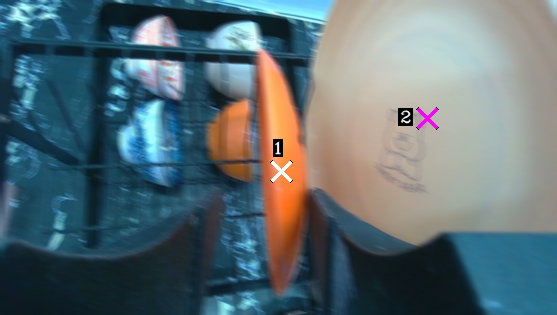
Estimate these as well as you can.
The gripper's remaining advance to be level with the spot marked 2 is 23 mm.
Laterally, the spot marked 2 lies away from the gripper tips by 82 mm to the right.
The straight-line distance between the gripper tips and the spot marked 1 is 26 mm.
